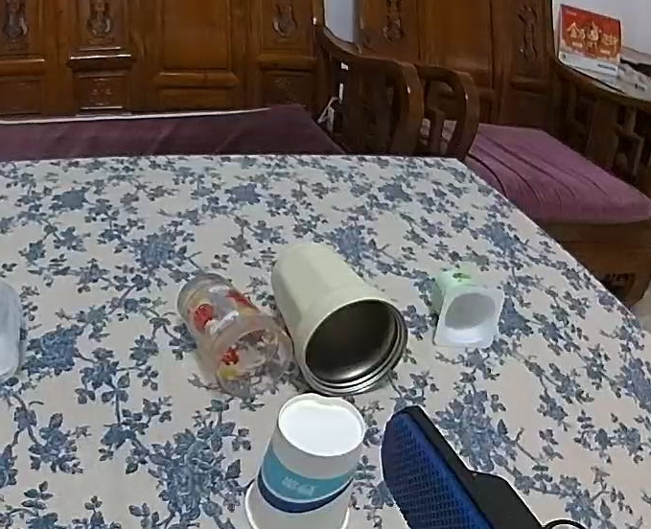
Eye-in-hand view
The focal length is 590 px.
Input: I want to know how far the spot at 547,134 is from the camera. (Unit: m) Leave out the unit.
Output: 1.749
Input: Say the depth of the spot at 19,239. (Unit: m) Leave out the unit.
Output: 0.609
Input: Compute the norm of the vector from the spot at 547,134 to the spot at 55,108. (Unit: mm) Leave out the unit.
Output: 1453
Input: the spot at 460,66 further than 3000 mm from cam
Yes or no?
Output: no
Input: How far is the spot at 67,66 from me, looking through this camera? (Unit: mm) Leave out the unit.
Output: 1325
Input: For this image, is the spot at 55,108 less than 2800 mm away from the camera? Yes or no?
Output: yes
